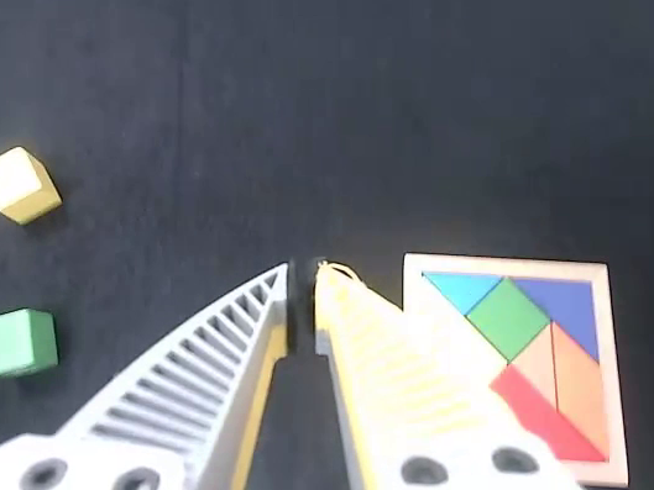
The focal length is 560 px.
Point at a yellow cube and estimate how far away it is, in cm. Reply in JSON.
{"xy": [19, 184], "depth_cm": 36.5}
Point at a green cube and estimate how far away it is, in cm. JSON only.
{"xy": [17, 342], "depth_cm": 32.8}
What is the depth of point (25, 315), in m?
0.334
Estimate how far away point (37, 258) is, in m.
0.369
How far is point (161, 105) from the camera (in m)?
0.405
